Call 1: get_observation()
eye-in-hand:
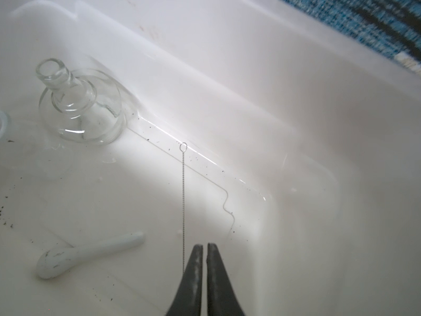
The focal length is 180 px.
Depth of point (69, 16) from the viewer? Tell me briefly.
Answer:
Roughly 0.130 m.
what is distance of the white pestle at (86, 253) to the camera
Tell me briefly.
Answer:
Roughly 0.187 m from the viewpoint.
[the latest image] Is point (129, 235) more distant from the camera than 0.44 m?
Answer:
no
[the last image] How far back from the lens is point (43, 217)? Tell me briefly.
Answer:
About 0.194 m.
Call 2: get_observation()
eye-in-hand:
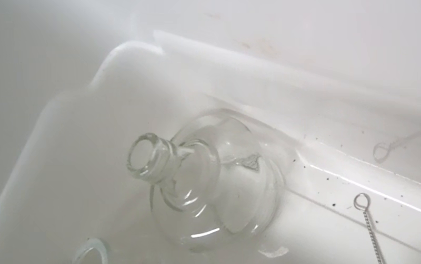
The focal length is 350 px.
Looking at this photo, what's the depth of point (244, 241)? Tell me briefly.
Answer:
Roughly 0.245 m from the viewpoint.
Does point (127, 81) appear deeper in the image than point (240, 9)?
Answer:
yes
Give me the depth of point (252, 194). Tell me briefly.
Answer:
Roughly 0.251 m from the viewpoint.
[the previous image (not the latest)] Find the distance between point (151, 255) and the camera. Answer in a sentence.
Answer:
It's 0.195 m away.
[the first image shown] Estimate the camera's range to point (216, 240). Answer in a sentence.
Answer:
I'd estimate 0.209 m.
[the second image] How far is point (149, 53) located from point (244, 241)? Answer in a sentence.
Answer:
They're about 0.128 m apart.
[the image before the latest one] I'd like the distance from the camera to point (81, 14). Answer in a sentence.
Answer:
I'd say 0.123 m.
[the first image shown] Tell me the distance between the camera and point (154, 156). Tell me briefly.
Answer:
0.223 m.
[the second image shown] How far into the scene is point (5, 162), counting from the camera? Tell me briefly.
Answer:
Approximately 0.198 m.
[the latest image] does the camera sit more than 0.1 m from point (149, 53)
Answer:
yes
